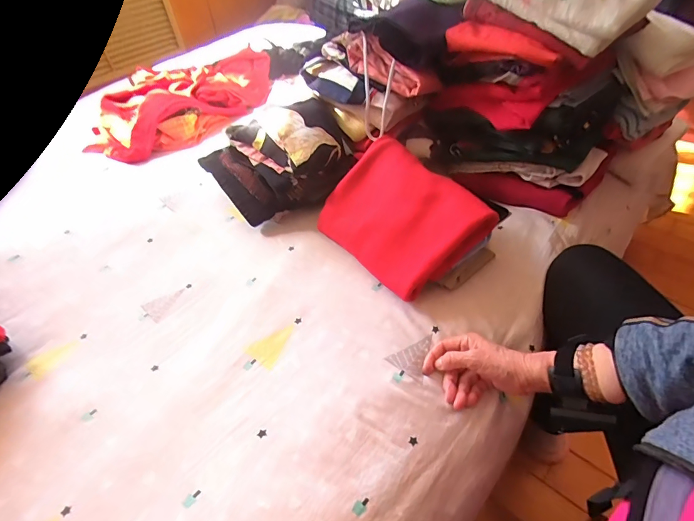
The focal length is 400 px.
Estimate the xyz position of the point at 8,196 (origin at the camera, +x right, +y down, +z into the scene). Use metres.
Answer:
(-0.784, -0.147, 0.931)

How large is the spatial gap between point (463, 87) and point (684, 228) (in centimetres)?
98.2

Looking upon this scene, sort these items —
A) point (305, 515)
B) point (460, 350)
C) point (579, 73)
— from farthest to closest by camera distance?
point (579, 73), point (460, 350), point (305, 515)

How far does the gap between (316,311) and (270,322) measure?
72 mm

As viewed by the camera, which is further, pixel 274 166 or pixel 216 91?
pixel 216 91

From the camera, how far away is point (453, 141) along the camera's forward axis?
2.661 ft

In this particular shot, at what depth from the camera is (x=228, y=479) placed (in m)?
0.457

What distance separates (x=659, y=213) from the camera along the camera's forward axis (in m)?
1.045

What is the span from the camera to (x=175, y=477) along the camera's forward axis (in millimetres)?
464

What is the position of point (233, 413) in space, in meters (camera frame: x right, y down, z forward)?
(-0.146, 0.197, 0.517)

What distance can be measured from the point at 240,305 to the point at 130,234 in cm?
30.0

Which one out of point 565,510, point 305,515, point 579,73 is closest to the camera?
point 305,515

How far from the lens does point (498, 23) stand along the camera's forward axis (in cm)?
67.1

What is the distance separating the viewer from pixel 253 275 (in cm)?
69.4

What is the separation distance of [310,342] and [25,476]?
1.236ft

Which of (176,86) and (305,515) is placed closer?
(305,515)

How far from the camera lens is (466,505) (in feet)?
1.552

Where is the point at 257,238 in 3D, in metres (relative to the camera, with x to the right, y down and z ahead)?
(-0.171, -0.041, 0.766)

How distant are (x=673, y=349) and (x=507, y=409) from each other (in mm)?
218

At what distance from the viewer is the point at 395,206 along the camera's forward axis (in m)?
0.668

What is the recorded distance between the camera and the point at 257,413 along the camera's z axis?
51.3 centimetres

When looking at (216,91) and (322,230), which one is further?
(216,91)

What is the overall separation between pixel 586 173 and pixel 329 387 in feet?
1.809
